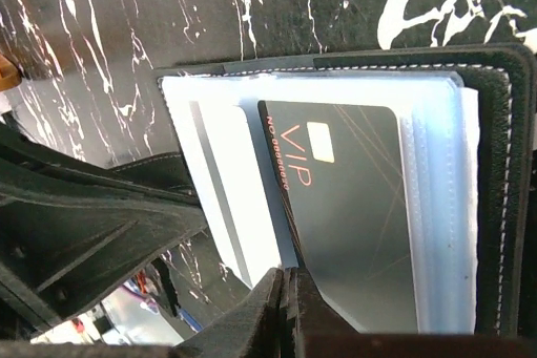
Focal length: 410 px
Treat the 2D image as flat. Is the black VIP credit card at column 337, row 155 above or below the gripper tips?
above
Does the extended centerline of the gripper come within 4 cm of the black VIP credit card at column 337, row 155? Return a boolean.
false
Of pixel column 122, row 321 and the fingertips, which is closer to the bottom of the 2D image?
pixel column 122, row 321
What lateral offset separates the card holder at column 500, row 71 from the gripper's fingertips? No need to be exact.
right: 4 cm
